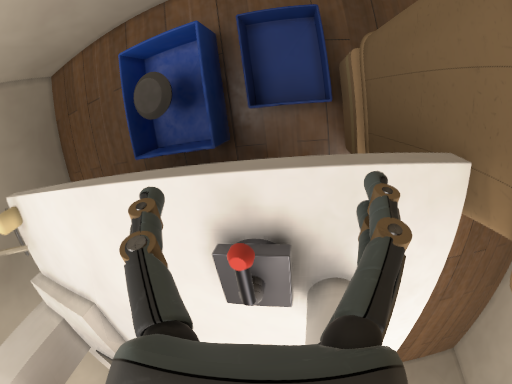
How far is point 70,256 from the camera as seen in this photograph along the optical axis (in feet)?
1.36

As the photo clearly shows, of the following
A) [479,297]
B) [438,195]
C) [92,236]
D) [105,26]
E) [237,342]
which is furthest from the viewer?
[479,297]

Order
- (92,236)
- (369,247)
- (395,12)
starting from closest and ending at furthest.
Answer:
(369,247)
(92,236)
(395,12)

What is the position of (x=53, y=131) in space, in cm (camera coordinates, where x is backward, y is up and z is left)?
(-115.0, 47.5, 158.9)

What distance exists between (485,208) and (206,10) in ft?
3.87

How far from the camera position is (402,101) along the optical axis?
37.2 centimetres

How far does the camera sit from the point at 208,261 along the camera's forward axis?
0.30 m

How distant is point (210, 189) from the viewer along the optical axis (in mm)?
250

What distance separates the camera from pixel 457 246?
3.103 ft

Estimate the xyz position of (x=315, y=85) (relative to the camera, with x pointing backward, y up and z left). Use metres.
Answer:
(-0.818, 0.445, -0.248)

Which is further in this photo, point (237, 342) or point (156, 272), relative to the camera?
point (237, 342)

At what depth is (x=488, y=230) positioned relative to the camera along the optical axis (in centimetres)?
85.1

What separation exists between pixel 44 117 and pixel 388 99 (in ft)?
6.78

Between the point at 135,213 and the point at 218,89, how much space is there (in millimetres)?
876

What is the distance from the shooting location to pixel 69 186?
12.97 inches

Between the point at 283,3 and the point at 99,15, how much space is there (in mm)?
912

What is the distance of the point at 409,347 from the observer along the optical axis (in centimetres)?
139.9

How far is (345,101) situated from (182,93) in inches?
28.68

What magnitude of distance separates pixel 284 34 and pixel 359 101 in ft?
1.48

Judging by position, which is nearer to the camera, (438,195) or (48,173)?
(438,195)

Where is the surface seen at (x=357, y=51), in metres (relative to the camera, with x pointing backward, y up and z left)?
(-0.547, 0.448, -0.324)

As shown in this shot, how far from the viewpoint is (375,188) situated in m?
0.09

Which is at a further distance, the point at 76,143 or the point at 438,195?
the point at 76,143
